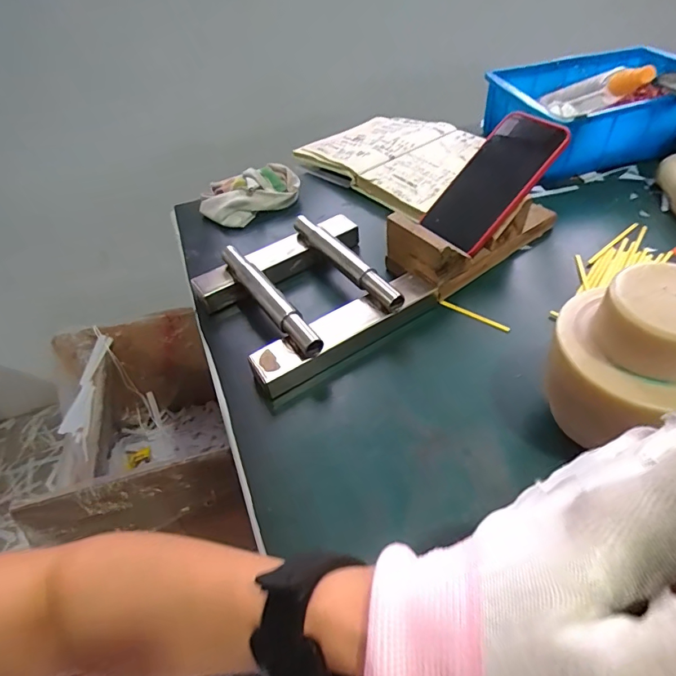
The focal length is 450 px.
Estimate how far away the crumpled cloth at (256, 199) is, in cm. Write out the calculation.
Endpoints: (202, 215), (297, 176)
Actual span ~ 14.0 cm
Span in pixels = sqrt((297 - 202)**2 + (215 - 176)**2) = 103 px
Distance = focal length * actual span / span in pixels = 450 * 14.0 / 103 = 61.2 cm
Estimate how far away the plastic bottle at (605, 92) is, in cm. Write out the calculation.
Endpoints: (547, 111), (656, 69)
Actual span ~ 13.7 cm
Span in pixels = sqrt((656 - 547)**2 + (111 - 69)**2) = 117 px
Distance = focal length * actual span / span in pixels = 450 * 13.7 / 117 = 52.7 cm
